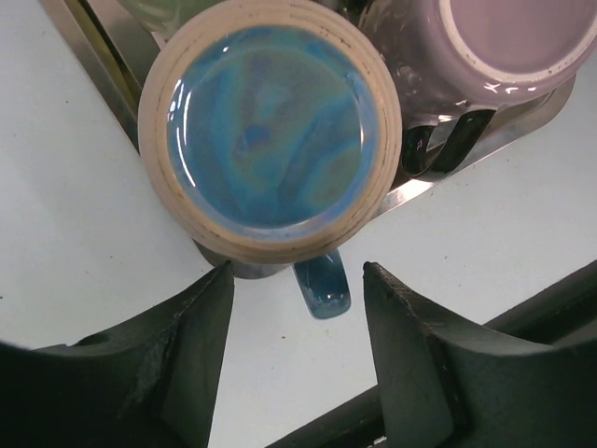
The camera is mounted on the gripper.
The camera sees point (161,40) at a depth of 20.4 centimeters.
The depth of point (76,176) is 21.5 centimeters.
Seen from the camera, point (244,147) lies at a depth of 11.3 centimeters.
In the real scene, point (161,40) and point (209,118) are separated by 13.0 centimeters, point to point.
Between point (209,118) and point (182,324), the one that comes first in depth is point (182,324).
